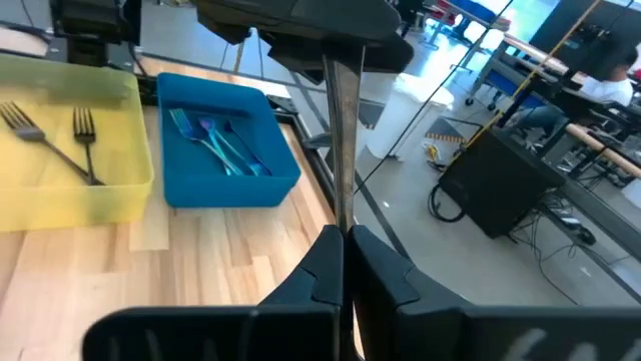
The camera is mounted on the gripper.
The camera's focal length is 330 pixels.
- object width the blue tray: 8 inches
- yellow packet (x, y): No yellow packet in view
- plain grey fork pixel: (x=341, y=140)
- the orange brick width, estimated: No orange brick in view
